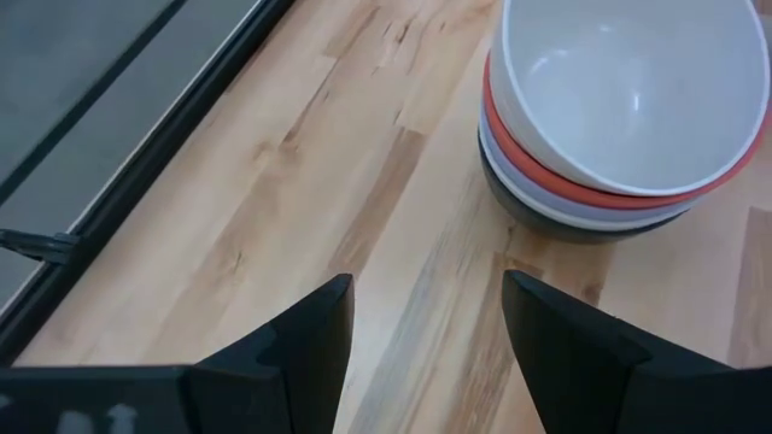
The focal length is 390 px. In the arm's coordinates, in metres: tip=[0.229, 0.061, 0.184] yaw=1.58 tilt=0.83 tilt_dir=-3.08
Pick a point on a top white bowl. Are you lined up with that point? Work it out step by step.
Top white bowl: at (627, 83)
Spot straight below the gripper: (422, 371)
Error right in the picture ≈ 0.131 m
Error up in the picture ≈ 0.151 m
Picture right, in the arm's axes = (cos(yaw), sin(yaw)) = (cos(1.58), sin(1.58)) = (-0.009, 1.000)
Picture up, in the arm's axes = (-sin(yaw), cos(yaw)) = (-1.000, -0.009)
Move = error right * picture right + error up * picture up = 0.131 * (-0.009, 1.000) + 0.151 * (-1.000, -0.009) = (-0.152, 0.130) m
Target = tip + move = (0.229, 0.061) + (-0.152, 0.130) = (0.077, 0.191) m
Distance to move = sqrt((-0.152)^2 + 0.130^2) = 0.200 m
Lined up (within 0.02 m)? 0.200 >= 0.02, so no
